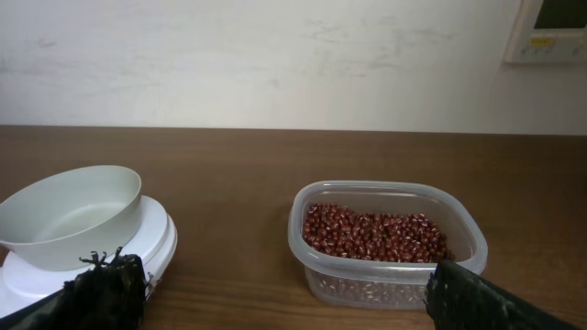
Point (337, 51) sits 0.555 meters from the camera.
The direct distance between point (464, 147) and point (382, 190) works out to 0.339 meters.
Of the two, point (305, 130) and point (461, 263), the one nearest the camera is point (461, 263).
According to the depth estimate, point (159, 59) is 0.584 meters from the camera.
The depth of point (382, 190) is 0.314 meters.
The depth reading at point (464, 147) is 0.556 meters.
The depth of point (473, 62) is 0.548 meters.
